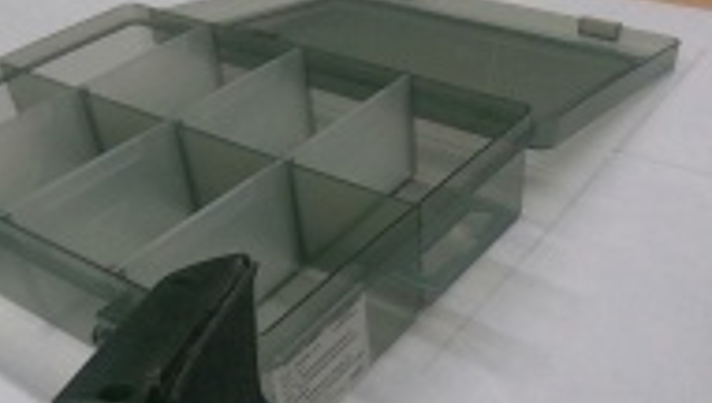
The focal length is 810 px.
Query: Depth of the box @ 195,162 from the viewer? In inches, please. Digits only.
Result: 10.7
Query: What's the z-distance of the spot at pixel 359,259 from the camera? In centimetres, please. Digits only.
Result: 20.0
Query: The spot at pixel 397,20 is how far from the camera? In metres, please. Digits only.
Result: 0.427
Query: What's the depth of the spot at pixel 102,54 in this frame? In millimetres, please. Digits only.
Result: 350
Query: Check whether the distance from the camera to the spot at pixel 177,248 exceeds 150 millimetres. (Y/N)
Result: Y.
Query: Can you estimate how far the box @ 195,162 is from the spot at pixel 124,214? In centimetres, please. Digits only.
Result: 2.8
